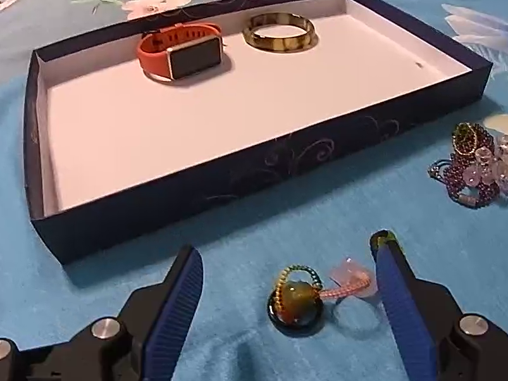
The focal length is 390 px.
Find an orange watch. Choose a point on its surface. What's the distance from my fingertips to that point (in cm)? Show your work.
Where the fingertips would meet: at (287, 253), depth ~ 13.1 cm
Orange watch: at (173, 53), depth ~ 25.3 cm
Ahead = object depth - fingertip depth = 25.3 - 13.1 = 12.2 cm
Right of the fingertips ~ -7.8 cm
Down from the fingertips ~ -10.2 cm
Total distance = sqrt(ahead**2 + right**2 + down**2) = sqrt(12.2**2 + (-7.8)**2 + (-10.2)**2) = 17.7 cm
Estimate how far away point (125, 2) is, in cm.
51.1
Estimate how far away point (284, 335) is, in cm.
14.0
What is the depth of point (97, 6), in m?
0.491
